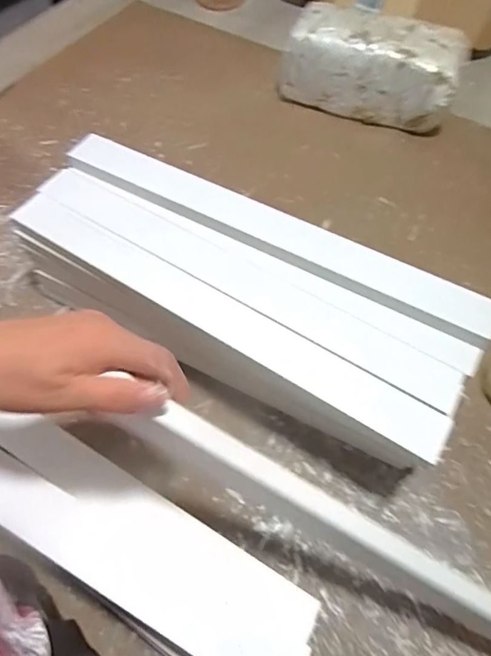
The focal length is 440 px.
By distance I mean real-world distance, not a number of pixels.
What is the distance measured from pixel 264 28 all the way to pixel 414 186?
486 millimetres

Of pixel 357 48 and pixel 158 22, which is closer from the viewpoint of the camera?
pixel 357 48

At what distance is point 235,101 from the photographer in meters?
0.71

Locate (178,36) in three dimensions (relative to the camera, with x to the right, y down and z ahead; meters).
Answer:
(-0.123, -0.529, 0.813)

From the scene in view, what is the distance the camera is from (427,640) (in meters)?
0.35

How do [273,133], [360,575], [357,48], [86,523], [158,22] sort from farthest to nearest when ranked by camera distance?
[158,22] → [273,133] → [357,48] → [360,575] → [86,523]

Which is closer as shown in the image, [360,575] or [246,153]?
[360,575]

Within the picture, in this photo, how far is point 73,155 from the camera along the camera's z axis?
458 mm

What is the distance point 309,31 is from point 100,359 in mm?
582

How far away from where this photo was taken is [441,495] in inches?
16.25

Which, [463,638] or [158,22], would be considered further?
[158,22]

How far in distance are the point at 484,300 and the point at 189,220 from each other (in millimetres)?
270

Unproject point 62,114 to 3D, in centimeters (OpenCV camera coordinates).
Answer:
(-28.6, -33.2, 69.0)

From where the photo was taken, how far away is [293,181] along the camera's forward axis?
0.62 metres

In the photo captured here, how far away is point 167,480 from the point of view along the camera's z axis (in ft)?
1.34

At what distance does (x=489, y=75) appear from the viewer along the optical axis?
0.76m

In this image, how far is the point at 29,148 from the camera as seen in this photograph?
26.06 inches

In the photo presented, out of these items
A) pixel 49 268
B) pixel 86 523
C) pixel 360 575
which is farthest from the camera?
pixel 49 268

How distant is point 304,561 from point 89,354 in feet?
0.89

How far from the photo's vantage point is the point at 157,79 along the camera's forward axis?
2.410 feet

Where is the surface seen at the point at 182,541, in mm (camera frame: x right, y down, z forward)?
(-51, 174, 349)

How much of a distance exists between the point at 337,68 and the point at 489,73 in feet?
1.06

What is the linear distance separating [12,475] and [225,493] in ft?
0.59
